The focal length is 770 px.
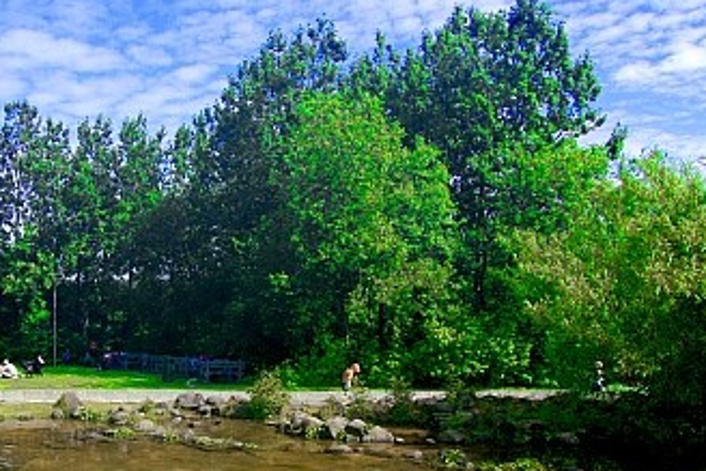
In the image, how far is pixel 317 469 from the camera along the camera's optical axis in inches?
817

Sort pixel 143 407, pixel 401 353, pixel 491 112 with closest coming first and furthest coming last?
pixel 143 407, pixel 401 353, pixel 491 112

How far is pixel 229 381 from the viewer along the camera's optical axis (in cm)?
4378

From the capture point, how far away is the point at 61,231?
195 ft

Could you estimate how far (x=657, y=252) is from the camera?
74.7 feet

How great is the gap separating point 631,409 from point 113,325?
4493 centimetres

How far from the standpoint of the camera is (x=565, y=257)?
92.5 feet

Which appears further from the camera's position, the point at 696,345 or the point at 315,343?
the point at 315,343

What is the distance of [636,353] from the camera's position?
2304 cm

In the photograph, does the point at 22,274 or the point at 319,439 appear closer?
the point at 319,439

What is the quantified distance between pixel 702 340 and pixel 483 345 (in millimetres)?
18262

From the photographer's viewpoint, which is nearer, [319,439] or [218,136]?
[319,439]

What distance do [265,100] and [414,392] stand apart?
92.4 feet

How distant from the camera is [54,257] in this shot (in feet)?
191

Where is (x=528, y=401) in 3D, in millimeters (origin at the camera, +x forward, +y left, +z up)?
(32539, -6789, -6710)

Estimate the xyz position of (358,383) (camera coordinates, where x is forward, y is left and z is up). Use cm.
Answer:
(3978, -16, -762)

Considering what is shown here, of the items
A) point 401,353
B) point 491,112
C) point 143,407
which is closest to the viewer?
point 143,407

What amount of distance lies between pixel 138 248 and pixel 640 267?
42.1 metres

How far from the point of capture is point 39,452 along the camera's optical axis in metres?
21.0

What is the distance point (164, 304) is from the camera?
57.0 m

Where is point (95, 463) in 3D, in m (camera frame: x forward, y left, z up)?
(19.91, 7.00, -6.27)

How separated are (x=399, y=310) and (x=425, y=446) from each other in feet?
52.2

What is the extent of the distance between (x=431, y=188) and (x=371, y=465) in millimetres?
24834
